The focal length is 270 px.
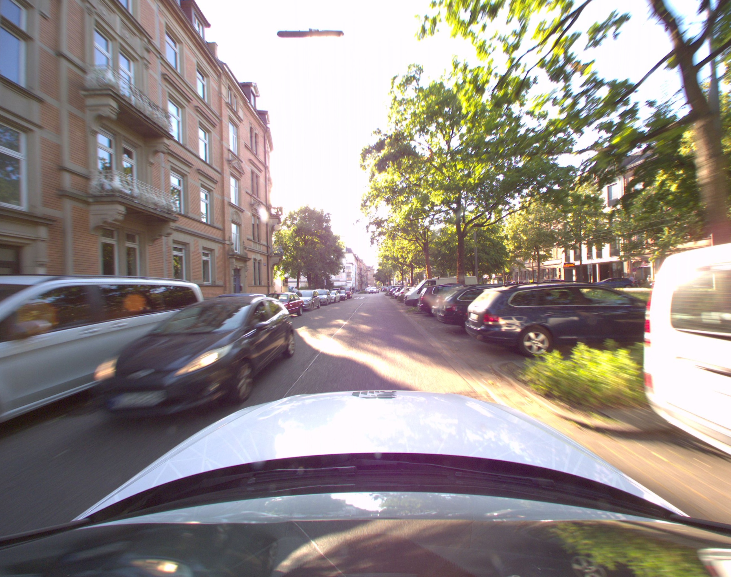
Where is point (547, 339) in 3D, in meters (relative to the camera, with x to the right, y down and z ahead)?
(3.59, 1.06, 5.56)

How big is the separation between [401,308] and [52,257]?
16.2 meters

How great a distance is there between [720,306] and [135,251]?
1605 cm

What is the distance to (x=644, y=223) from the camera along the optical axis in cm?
2742

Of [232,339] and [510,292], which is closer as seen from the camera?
[232,339]

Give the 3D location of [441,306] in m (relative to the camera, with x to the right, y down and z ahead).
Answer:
(2.34, 0.64, 9.05)

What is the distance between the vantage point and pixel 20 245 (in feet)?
25.3

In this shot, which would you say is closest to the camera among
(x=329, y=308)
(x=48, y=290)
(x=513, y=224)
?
(x=48, y=290)

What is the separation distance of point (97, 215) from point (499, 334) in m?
13.2

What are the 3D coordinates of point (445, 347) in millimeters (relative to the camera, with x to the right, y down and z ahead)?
(1894, 1503, 6895)

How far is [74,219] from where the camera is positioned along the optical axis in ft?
29.5

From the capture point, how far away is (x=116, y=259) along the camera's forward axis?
511 inches

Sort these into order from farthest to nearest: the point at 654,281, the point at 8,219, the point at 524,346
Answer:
the point at 8,219, the point at 524,346, the point at 654,281

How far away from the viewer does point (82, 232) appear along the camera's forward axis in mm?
9220

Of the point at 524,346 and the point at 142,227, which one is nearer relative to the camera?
the point at 524,346

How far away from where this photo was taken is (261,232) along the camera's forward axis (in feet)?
78.7

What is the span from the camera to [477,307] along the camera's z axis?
625cm

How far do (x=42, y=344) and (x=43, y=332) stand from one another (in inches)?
7.7

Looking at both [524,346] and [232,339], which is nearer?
[232,339]

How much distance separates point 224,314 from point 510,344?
625cm

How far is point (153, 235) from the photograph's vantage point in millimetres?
11903

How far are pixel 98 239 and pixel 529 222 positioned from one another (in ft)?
146

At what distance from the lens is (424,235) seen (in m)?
26.4
